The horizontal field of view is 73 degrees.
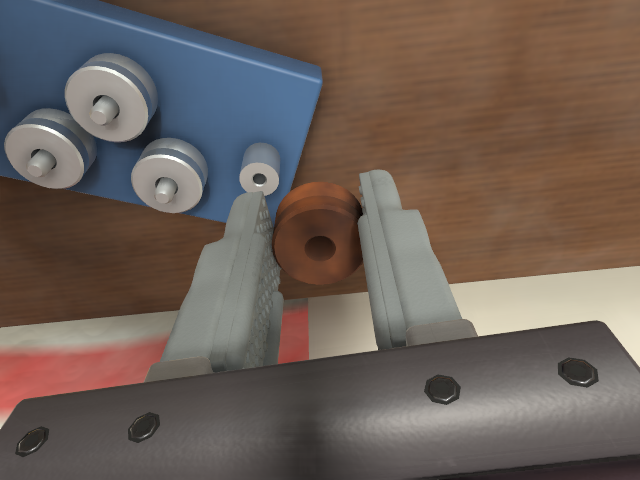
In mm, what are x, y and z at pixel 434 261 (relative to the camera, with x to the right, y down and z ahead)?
(26, 5, 98)

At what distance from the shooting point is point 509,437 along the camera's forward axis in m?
0.05

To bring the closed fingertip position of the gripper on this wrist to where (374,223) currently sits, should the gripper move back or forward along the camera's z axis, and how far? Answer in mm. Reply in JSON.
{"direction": "back", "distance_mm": 37}

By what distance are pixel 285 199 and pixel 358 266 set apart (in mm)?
34

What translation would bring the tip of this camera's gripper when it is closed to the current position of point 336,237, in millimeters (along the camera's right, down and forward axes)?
(6, 8, -13)

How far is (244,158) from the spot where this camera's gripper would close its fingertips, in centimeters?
6.7

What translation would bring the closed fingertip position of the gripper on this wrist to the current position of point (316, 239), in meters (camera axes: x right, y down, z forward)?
(-0.001, 0.008, 0.001)

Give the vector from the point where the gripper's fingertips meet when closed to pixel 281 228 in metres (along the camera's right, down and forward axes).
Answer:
(-0.012, 0.005, -0.015)

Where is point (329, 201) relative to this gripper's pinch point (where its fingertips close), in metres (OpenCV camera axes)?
(0.004, -0.004, -0.017)

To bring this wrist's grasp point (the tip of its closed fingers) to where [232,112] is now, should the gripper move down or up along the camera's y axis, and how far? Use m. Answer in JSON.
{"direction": "up", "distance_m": 0.050}

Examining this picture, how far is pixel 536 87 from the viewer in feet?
0.71

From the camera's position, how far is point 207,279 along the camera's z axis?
109 mm

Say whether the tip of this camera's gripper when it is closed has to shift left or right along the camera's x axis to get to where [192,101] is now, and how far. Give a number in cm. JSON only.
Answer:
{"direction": "left", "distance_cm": 5.6}

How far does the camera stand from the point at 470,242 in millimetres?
282

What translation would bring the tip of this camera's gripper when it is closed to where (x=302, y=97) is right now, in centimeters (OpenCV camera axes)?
(-0.7, -5.5, 4.1)

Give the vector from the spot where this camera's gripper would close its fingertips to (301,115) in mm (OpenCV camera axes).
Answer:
(-8, -49, 46)

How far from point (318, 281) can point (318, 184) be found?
0.03m

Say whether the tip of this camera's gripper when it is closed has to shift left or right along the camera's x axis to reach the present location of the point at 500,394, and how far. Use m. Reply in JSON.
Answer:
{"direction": "right", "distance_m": 0.024}

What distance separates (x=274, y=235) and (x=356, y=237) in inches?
1.04

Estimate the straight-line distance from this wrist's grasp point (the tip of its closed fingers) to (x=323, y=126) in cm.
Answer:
8.9
